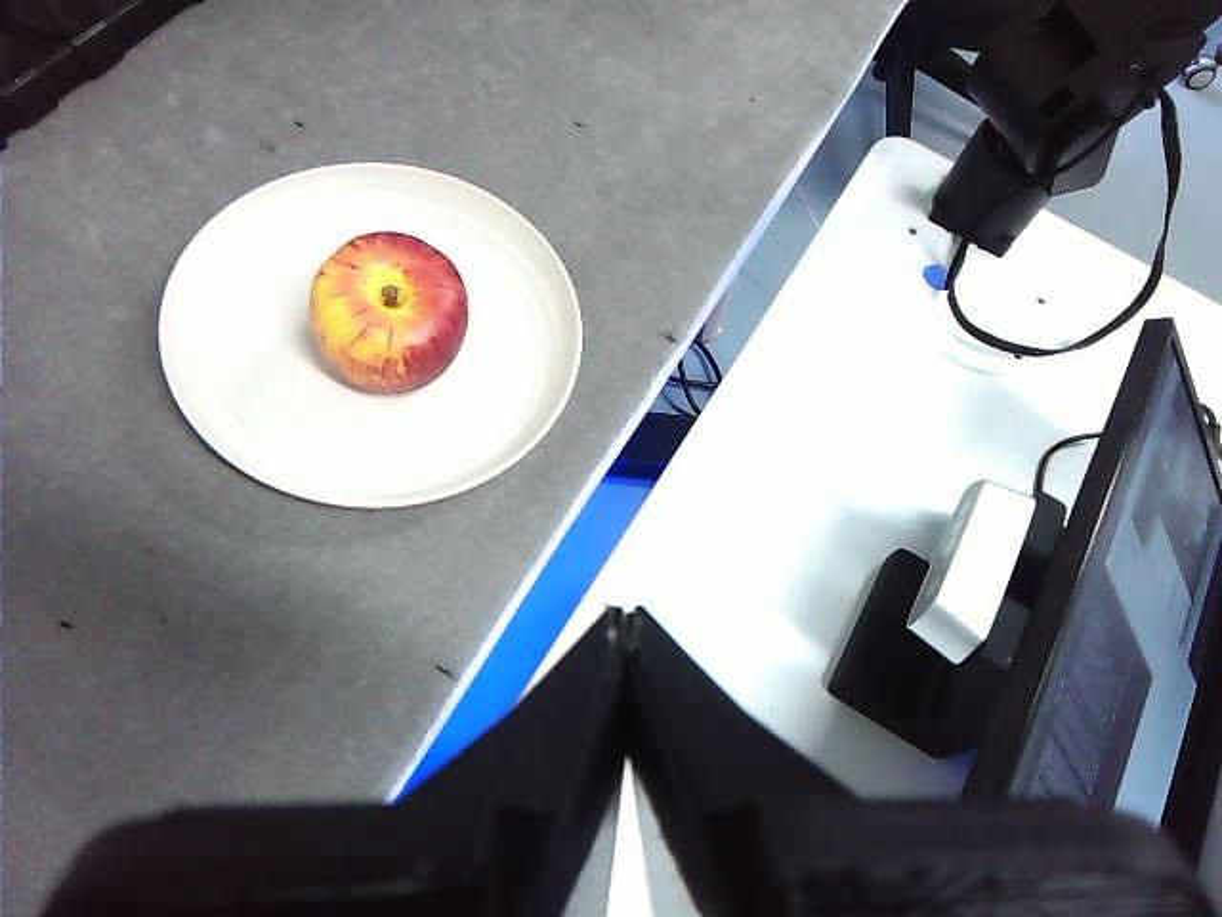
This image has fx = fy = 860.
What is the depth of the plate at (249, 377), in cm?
40.8
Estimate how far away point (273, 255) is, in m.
0.449
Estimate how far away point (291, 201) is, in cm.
45.7
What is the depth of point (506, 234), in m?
0.474
